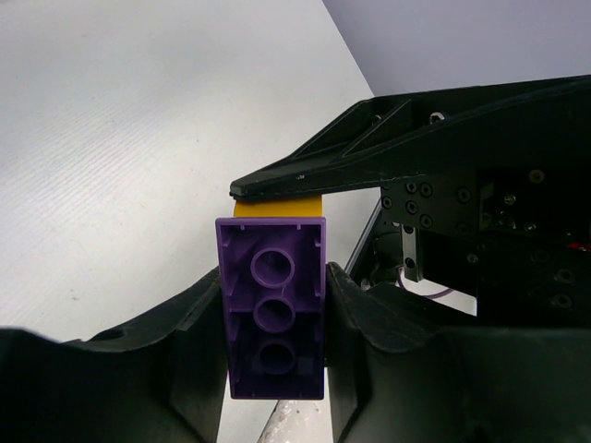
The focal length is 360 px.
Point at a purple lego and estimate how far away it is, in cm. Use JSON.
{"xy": [271, 257], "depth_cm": 12.2}
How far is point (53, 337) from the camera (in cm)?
29.1
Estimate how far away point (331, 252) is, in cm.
55.2
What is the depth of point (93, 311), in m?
0.314
